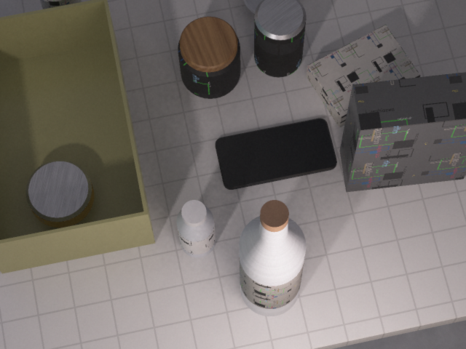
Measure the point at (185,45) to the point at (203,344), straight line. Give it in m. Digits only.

0.38

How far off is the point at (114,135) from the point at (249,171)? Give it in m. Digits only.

0.19

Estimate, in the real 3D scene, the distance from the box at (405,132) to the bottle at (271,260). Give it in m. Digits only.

0.23

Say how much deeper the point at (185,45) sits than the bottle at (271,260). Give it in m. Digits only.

0.22

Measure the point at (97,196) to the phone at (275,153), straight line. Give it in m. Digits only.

0.24

